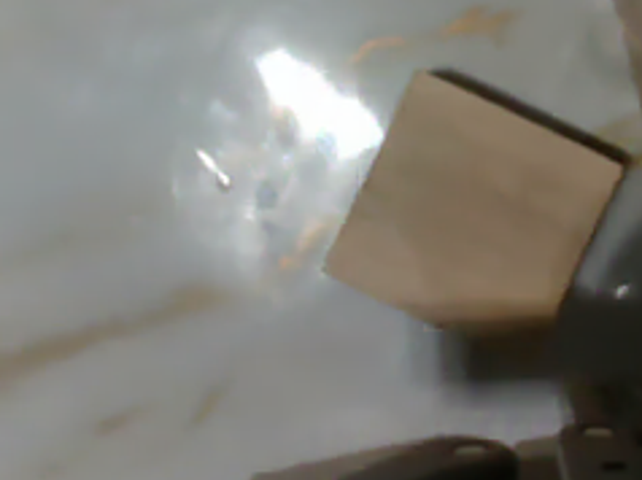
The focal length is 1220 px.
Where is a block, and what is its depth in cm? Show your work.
Pixel: (484, 192)
Edge pixels: (369, 167), (576, 266)
Apparent size = √((576 − 369)² + (266 − 167)²) = 229 px
Actual size ≈ 4.9 cm
Distance = focal length × actual size ÷ apparent size = 1220 × 4.9 ÷ 229 = 26.1 cm
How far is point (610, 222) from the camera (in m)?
0.308
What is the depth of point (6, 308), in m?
0.317
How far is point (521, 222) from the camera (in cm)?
26.2
